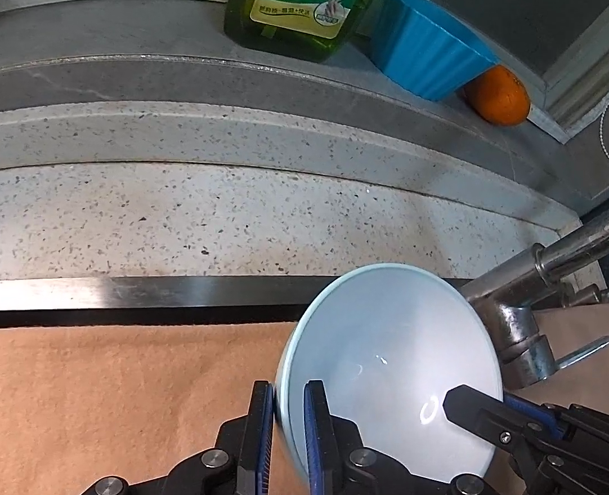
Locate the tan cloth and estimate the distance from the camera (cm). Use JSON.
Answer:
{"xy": [70, 406], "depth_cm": 11.5}

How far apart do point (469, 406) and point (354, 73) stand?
0.773 feet

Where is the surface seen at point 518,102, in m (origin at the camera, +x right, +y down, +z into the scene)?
(0.209, -0.151, 0.272)

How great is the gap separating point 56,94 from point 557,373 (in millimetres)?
455

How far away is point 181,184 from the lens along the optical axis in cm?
23.7

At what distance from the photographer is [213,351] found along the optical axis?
0.508ft

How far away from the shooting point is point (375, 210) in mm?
296

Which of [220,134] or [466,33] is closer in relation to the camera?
[220,134]

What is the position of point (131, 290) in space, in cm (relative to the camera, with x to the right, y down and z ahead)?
(-10.1, 2.3, 18.4)

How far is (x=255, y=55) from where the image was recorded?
0.207 m

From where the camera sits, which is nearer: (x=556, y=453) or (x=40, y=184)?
(x=556, y=453)

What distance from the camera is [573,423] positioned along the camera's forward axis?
0.111m

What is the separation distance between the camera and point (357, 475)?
0.219 feet

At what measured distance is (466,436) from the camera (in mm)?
132

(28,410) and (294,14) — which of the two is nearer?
(28,410)

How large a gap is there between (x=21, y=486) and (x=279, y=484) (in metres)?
0.125

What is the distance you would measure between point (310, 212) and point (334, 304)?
0.142 metres

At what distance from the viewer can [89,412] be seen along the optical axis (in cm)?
11.8

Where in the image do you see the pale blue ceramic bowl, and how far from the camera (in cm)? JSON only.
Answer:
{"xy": [388, 373], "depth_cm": 15.0}
